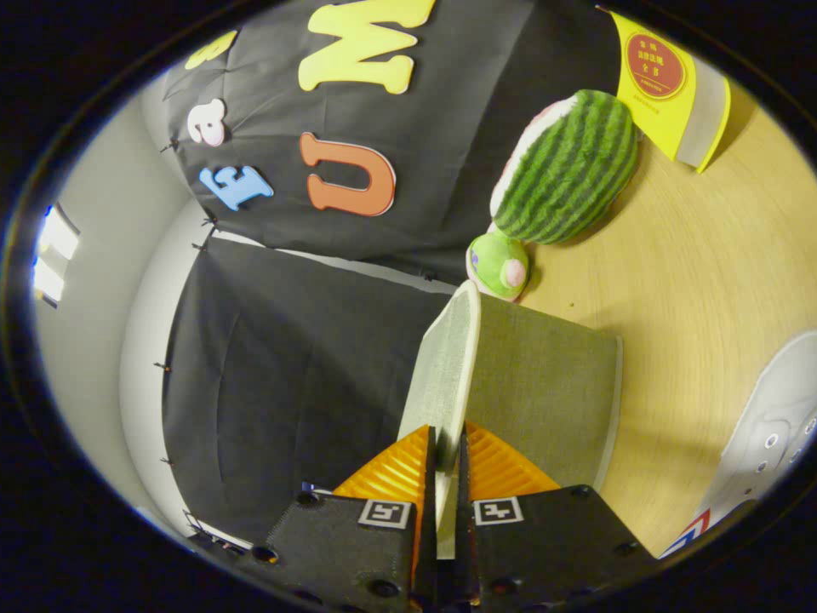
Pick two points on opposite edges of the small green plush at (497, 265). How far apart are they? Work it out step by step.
Physical span ~ 12.4 cm
Edges: (466, 251), (528, 280)
Span in pixels = sqrt((528 - 466)**2 + (280 - 251)**2) = 68 px
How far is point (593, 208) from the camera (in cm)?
27.4
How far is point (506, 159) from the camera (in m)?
0.485
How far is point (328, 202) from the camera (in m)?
0.713
